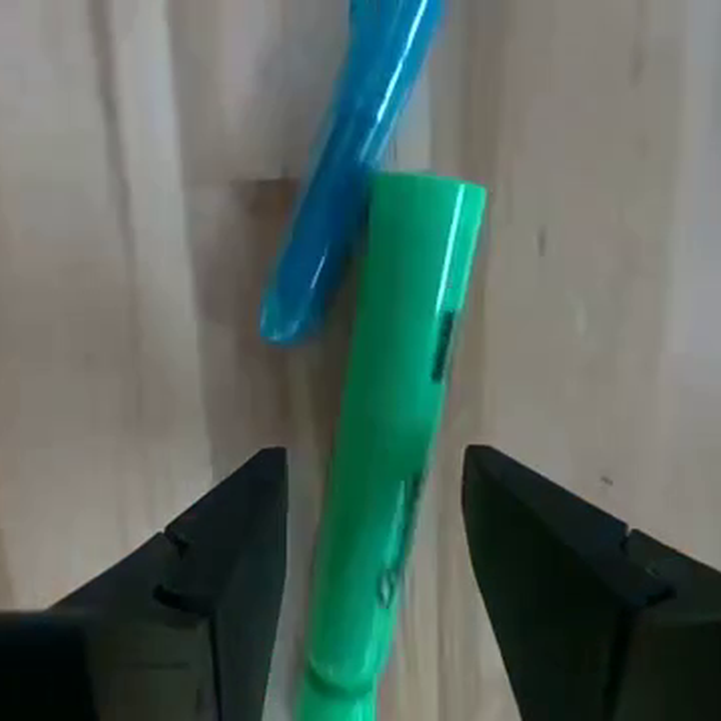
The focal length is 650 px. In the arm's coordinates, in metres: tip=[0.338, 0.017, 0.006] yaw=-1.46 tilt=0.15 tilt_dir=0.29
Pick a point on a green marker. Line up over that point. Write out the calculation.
Green marker: pixel (399, 401)
Spot straight below the gripper: (384, 470)
Error right in the picture ≈ 0.002 m
Error up in the picture ≈ 0.012 m
Picture right, in the arm's axes = (cos(yaw), sin(yaw)) = (cos(-1.46), sin(-1.46)) = (0.111, -0.994)
Picture up, in the arm's axes = (-sin(yaw), cos(yaw)) = (0.994, 0.111)
Move = error right × picture right + error up × picture up = 0.002 × (0.111, -0.994) + 0.012 × (0.994, 0.111) = (0.012, -0.001) m
Goal = tip + move = (0.338, 0.017) + (0.012, -0.001) = (0.350, 0.016) m
Distance to move = √(0.012² + (-0.001)²) = 0.012 m
Lined up before moving (within 0.02 m)? 0.012 < 0.02, so yes
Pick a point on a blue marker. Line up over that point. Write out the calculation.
Blue marker: pixel (357, 163)
Spot straight below the gripper: (384, 470)
Error right in the picture ≈ -0.005 m
Error up in the picture ≈ 0.051 m
Picture right, in the arm's axes = (cos(yaw), sin(yaw)) = (cos(-1.46), sin(-1.46)) = (0.111, -0.994)
Picture up, in the arm's axes = (-sin(yaw), cos(yaw)) = (0.994, 0.111)
Move = error right × picture right + error up × picture up = -0.005 × (0.111, -0.994) + 0.051 × (0.994, 0.111) = (0.050, 0.011) m
Goal = tip + move = (0.338, 0.017) + (0.050, 0.011) = (0.388, 0.028) m
Distance to move = √(0.050² + 0.011²) = 0.051 m
Lined up before moving (within 0.02 m)? 0.051 ≥ 0.02, so no
